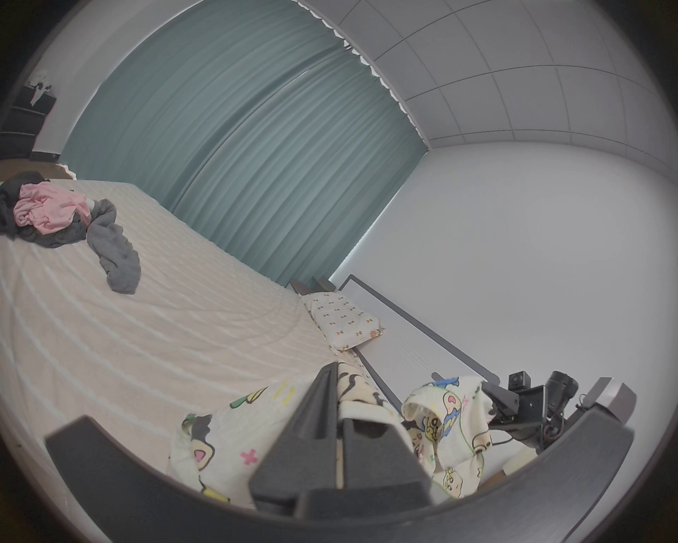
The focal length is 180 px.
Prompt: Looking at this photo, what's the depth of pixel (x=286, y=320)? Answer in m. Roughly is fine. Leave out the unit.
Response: 0.97

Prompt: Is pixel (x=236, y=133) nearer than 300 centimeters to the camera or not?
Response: Yep.

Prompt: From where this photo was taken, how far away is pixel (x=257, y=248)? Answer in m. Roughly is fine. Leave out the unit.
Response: 1.62

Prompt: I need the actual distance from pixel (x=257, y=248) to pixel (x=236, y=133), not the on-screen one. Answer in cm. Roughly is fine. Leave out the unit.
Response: 105

